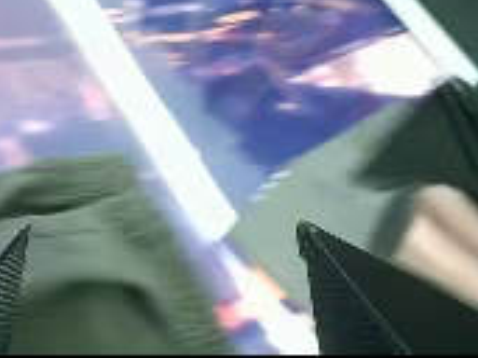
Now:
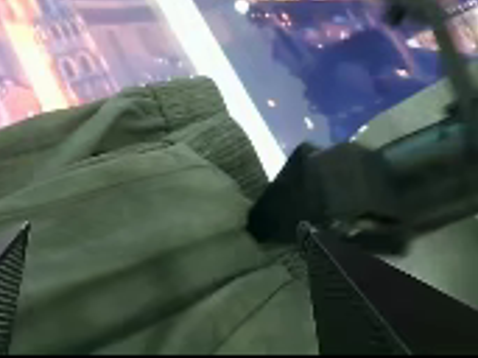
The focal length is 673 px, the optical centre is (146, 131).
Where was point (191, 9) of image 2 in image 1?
[85, 53]
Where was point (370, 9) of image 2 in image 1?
[266, 53]
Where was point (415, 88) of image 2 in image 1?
[311, 127]
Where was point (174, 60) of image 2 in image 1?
[66, 102]
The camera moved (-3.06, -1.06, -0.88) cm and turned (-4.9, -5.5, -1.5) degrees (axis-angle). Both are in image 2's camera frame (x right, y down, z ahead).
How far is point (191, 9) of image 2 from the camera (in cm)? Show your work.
Same point in image 1: (85, 53)
Lens distortion: small
Without the rotation = (85, 53) rotated by (4.9, 5.5, 1.5) degrees = (152, -6)
Shift in x = 152 - 191 = -39 px
Pixels from centre = 152 - 146 = 6 px
Depth = (focal length · move right - pixels from centre · move ahead) / shift = (673 · (-3.06) - 6 · (-0.88)) / (-39) = (-2059.38 - (-5.28)) / (-39) = -2054.1 / (-39) = 52.7 cm
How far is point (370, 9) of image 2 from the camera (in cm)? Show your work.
Same point in image 1: (266, 53)
Lens distortion: small
Without the rotation = (266, 53) rotated by (4.9, 5.5, 1.5) degrees = (339, -4)
Shift in x = 339 - 370 = -31 px
Pixels from centre = 339 - 146 = 193 px
Depth = (focal length · move right - pixels from centre · move ahead) / shift = (673 · (-3.06) - 193 · (-0.88)) / (-31) = (-2059.38 - (-169.84)) / (-31) = -1889.54 / (-31) = 61.0 cm
